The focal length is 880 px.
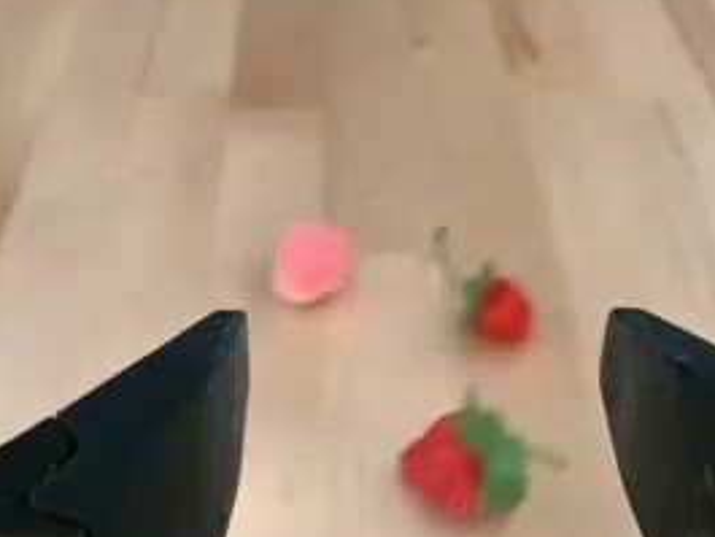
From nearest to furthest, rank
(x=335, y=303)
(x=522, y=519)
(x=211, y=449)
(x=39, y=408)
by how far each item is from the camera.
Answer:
(x=211, y=449)
(x=522, y=519)
(x=39, y=408)
(x=335, y=303)

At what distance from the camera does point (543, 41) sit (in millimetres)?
457

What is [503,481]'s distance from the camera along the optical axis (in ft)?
0.897

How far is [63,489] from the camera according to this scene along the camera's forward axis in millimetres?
65

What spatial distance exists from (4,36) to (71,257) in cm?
18.8

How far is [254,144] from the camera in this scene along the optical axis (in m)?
0.411

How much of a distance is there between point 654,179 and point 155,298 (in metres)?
0.221

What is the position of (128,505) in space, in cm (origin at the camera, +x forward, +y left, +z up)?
(7.1, 1.8, -1.9)

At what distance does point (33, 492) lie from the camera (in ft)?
0.211

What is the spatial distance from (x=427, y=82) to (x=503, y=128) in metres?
0.051

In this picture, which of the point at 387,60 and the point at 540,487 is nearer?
the point at 540,487

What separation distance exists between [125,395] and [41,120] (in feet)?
1.262

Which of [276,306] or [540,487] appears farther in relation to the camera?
[276,306]

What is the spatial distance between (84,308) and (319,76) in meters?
0.174

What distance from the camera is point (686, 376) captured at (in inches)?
3.40

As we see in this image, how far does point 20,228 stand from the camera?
0.382 meters

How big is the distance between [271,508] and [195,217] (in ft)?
0.465

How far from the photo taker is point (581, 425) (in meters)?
0.307

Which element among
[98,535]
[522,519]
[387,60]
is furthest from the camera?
[387,60]

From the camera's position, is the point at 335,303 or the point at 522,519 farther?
the point at 335,303

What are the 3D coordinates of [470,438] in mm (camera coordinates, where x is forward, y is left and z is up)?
(271, -34, -51)

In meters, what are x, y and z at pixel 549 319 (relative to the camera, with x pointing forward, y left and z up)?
(0.336, -0.073, -0.019)

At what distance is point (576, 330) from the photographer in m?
0.333
